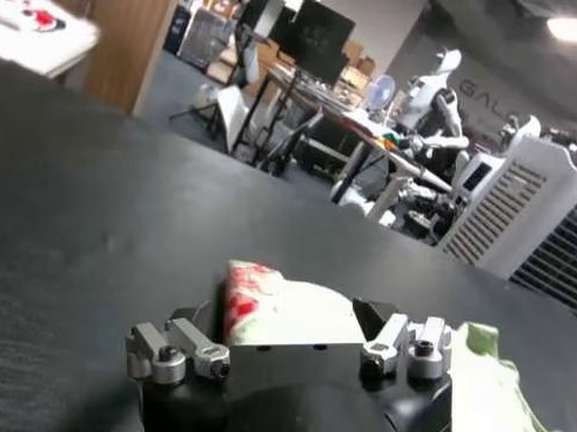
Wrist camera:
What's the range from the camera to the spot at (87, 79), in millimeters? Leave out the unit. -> 1023
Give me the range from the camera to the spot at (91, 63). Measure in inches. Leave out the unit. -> 41.0
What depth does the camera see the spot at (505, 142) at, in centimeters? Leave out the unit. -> 200.7
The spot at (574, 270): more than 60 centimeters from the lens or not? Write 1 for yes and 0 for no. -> 1
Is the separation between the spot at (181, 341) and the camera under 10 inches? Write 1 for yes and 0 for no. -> 1
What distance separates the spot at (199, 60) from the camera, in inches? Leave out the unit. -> 232.5
